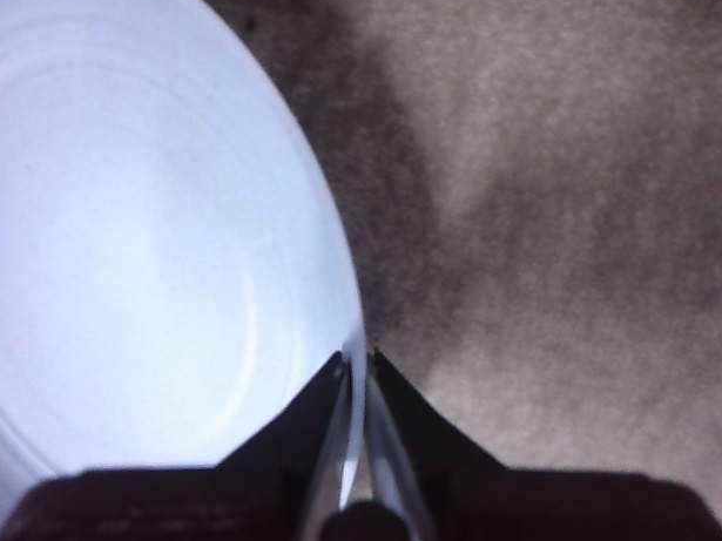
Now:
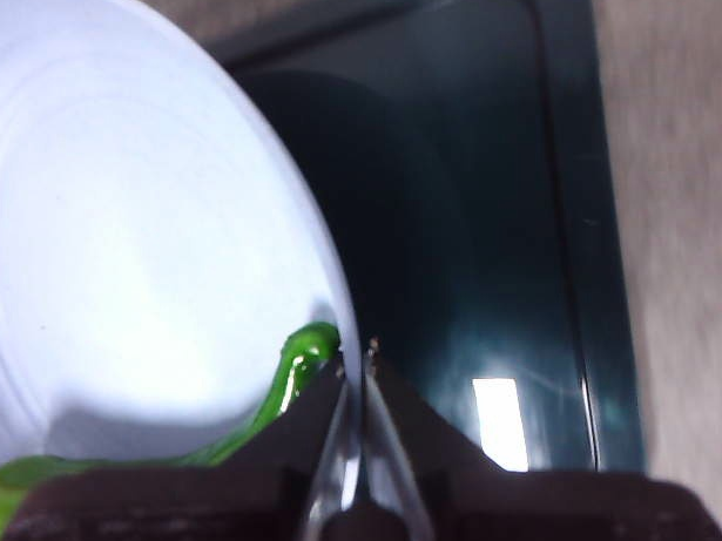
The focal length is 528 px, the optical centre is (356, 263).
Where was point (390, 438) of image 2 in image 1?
on the gripper
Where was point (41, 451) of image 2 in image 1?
out of view
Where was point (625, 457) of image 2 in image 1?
out of view
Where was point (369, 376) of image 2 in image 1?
on the gripper
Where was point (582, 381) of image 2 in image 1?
out of view
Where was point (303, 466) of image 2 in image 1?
on the gripper
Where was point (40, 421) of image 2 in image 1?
out of view
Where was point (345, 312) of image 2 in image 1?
moved
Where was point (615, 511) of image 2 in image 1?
on the gripper
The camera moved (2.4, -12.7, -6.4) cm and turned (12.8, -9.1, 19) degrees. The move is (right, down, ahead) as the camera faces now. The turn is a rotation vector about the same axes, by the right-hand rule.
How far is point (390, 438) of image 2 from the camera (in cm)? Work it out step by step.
In image 1: it moves with the camera, so can't triangulate
Depth ~ 9.1 cm
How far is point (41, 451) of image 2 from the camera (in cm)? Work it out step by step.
In image 1: out of view, so can't triangulate
Depth ~ 19.5 cm
